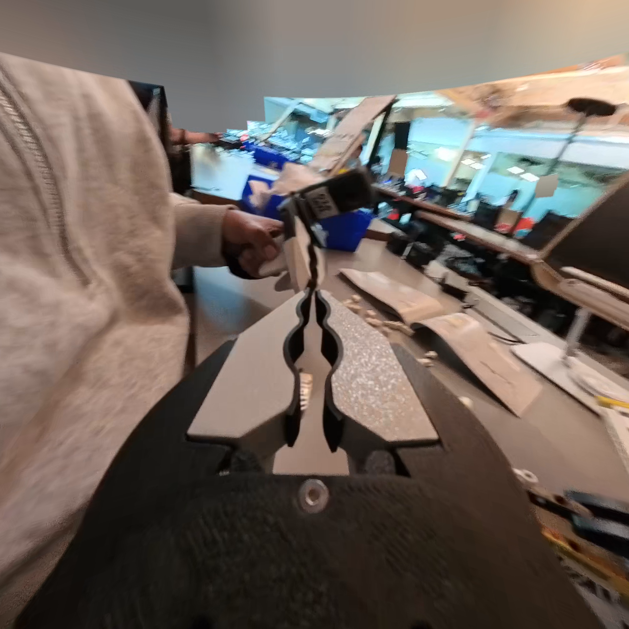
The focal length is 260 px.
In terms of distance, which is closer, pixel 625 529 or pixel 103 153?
pixel 625 529

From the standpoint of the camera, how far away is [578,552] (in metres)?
0.144

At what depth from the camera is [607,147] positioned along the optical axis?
473.9 cm

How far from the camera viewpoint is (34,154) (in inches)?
4.92

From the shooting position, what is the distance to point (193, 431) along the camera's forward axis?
0.214ft

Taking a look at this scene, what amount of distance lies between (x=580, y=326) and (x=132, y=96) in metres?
0.656

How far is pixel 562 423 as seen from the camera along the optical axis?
335 millimetres

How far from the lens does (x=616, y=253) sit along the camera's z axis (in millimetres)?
372

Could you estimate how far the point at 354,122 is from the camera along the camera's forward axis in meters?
1.260

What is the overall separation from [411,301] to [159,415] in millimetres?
468

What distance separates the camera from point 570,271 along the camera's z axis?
0.399 metres

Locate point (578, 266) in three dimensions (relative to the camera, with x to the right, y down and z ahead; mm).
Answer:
(397, -72, 397)

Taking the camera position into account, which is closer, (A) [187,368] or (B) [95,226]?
(B) [95,226]

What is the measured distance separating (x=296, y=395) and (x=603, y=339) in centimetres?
414.6

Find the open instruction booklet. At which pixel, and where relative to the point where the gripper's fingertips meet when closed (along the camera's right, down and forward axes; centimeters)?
(442,333), offset (18.8, 4.3, 23.5)

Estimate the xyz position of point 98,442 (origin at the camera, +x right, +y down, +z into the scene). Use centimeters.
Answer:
(-12.3, 7.2, 14.9)

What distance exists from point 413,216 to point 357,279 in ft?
7.897

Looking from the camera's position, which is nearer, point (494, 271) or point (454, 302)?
point (454, 302)

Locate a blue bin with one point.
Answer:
(340,228)
